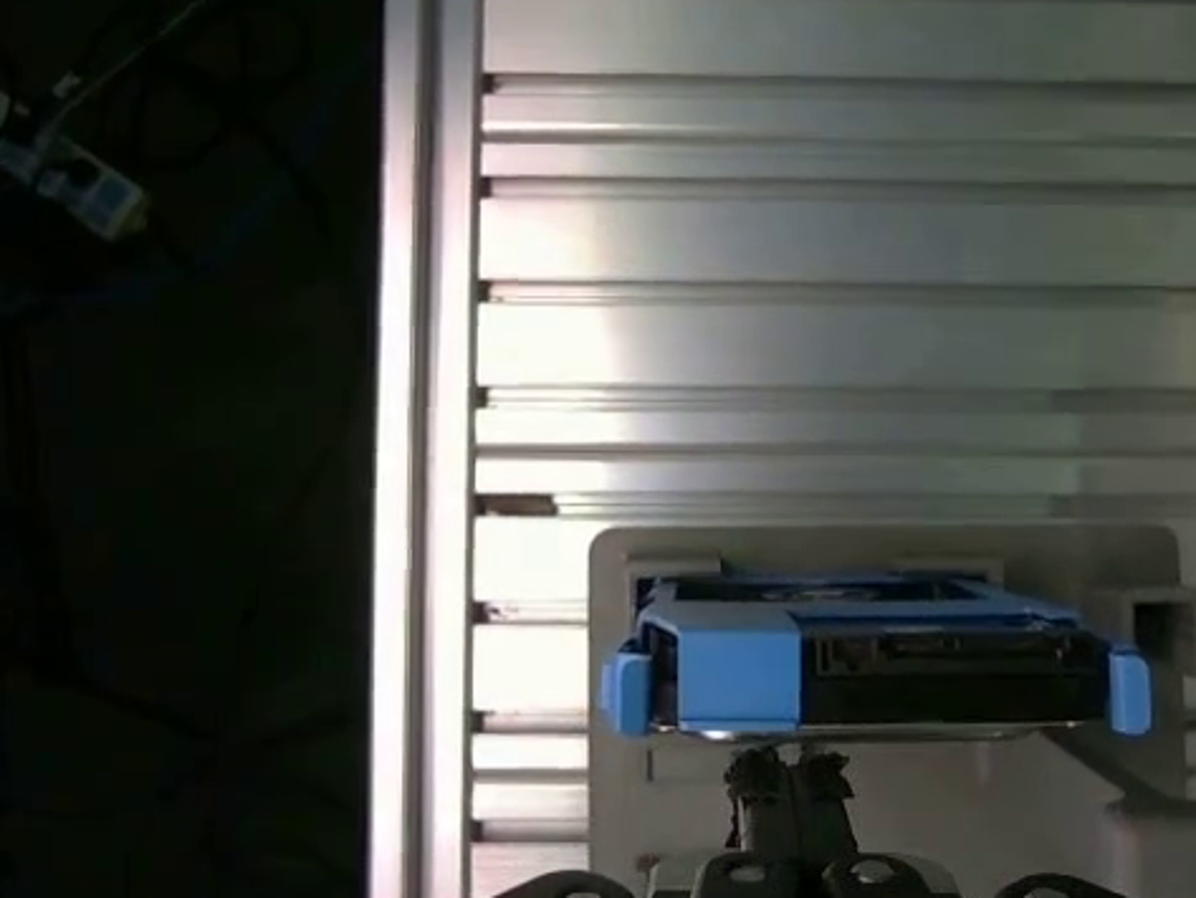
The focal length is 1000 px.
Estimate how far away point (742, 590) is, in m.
0.309
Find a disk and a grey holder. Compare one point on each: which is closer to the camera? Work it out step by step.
Disk: at (886, 674), depth ≈ 21.6 cm
Grey holder: at (886, 557), depth ≈ 36.6 cm
Comparison: 21.6 < 36.6
Closer: disk
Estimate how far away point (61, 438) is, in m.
1.170
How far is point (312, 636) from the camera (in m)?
1.178
